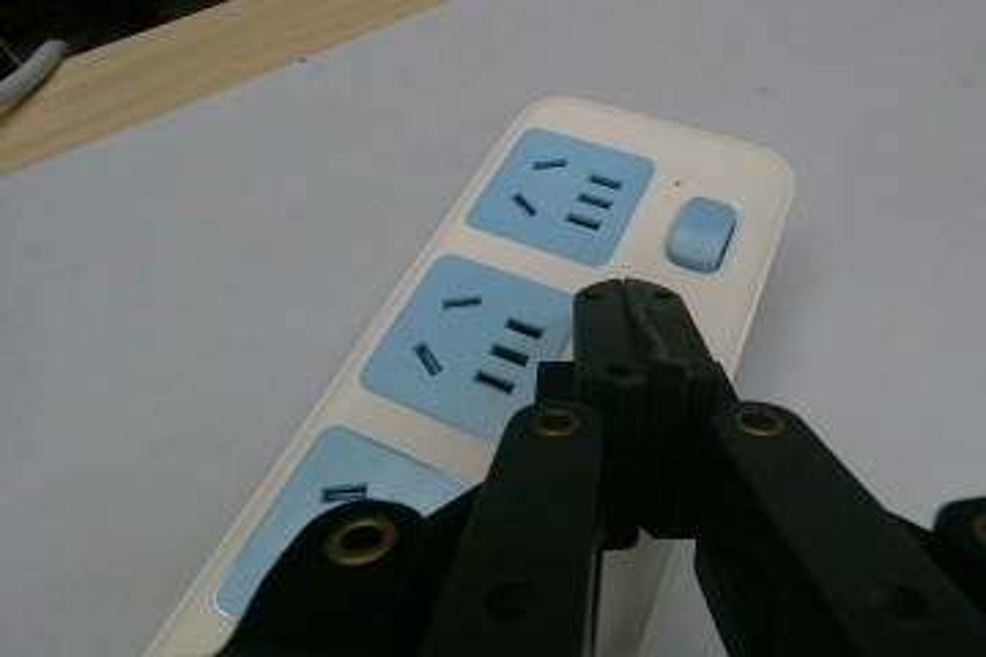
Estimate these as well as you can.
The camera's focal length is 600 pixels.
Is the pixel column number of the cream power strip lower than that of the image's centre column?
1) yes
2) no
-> 2
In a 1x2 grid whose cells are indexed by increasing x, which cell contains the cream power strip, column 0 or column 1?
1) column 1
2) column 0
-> 1
